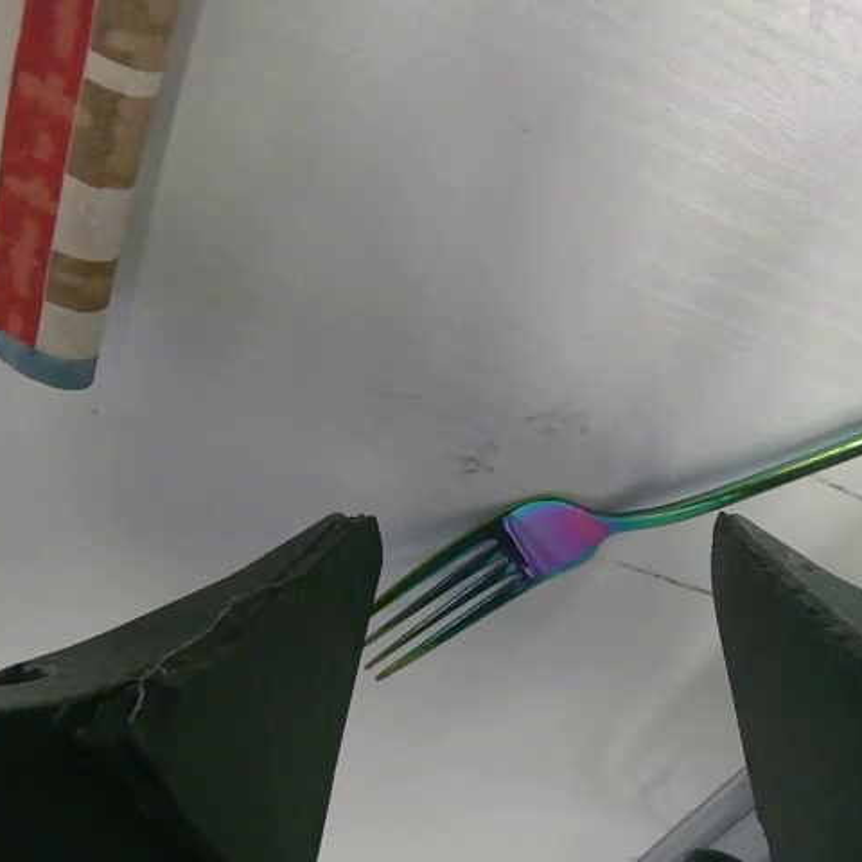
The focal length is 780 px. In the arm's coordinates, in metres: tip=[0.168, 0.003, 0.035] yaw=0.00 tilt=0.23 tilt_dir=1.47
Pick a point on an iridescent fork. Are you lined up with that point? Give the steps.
Iridescent fork: at (548, 539)
Going straight down, the gripper lands at: (537, 463)
Offset right in the picture ~ 0.002 m
Offset up in the picture ~ -0.018 m
Picture right, in the arm's axes = (cos(yaw), sin(yaw)) = (cos(0.00), sin(0.00)) = (1.000, 0.000)
Picture up, in the arm's axes = (-sin(yaw), cos(yaw)) = (0.000, 1.000)
Move = offset right * picture right + offset up * picture up = 0.002 * (1.000, 0.000) + (-0.018) * (0.000, 1.000) = (0.002, -0.018) m
Target = tip + move = (0.168, 0.003) + (0.002, -0.018) = (0.170, -0.015) m
Distance to move = sqrt(0.002**2 + (-0.018)**2) = 0.018 m
Lined up (within 0.02 m)? 0.018 < 0.02, so yes
